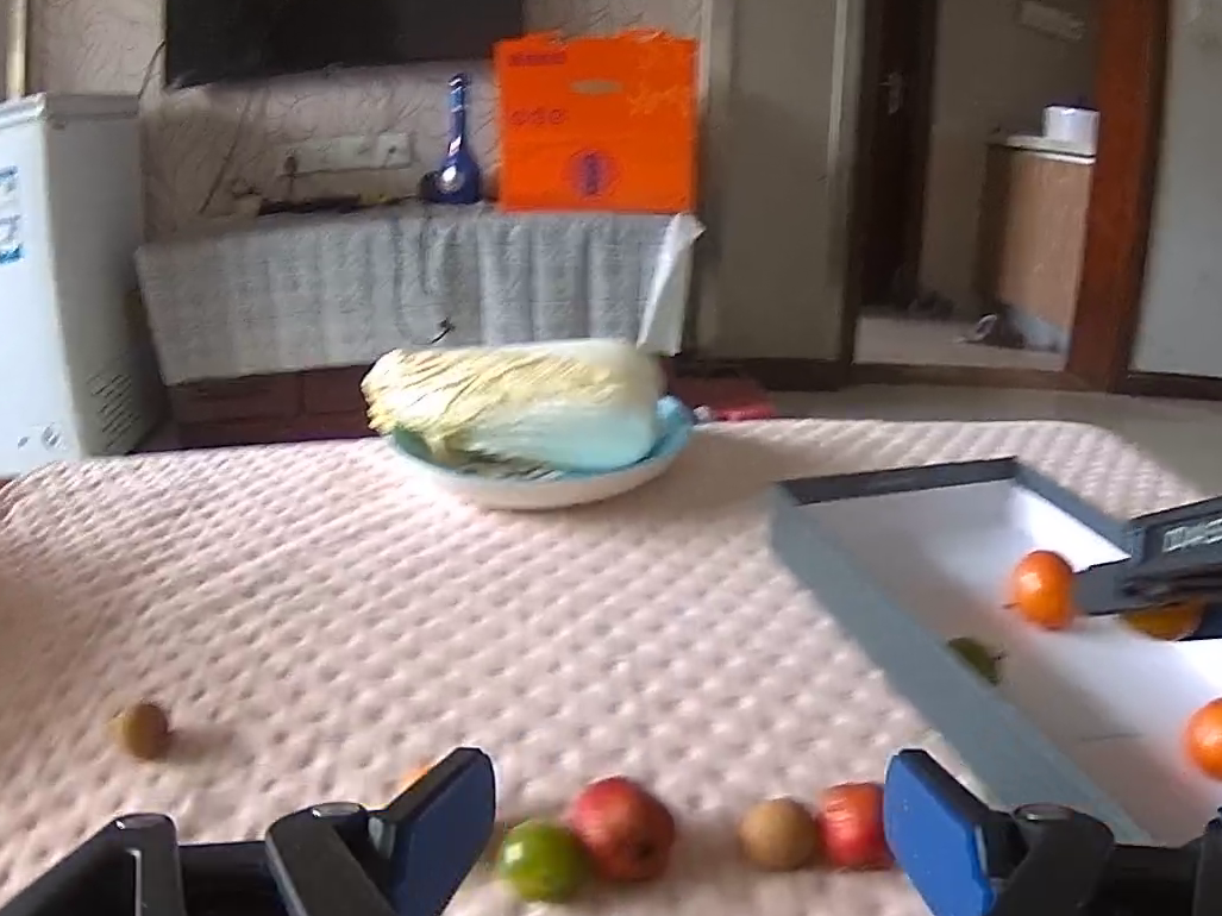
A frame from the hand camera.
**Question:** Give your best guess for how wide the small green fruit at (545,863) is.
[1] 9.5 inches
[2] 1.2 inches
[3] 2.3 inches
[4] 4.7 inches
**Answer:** [2]

